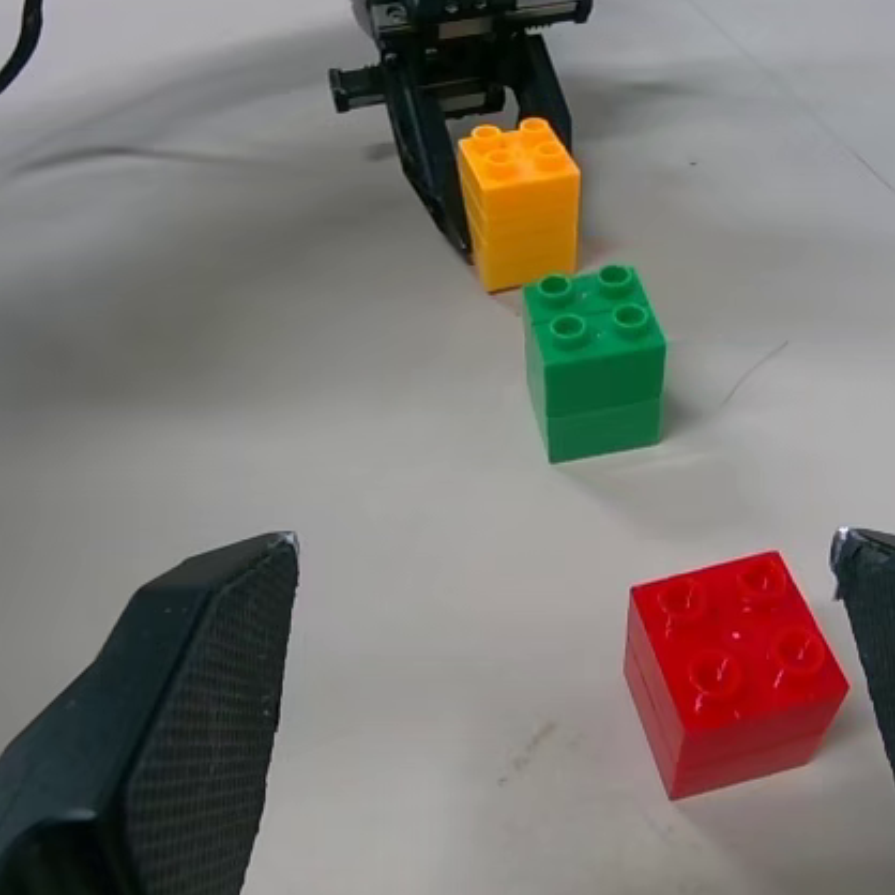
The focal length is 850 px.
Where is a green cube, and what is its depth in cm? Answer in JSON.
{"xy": [594, 337], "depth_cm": 20.2}
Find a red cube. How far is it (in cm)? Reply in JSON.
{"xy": [737, 679], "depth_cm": 14.1}
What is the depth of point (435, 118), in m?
0.278
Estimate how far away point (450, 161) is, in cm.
27.4
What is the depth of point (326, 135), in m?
0.337
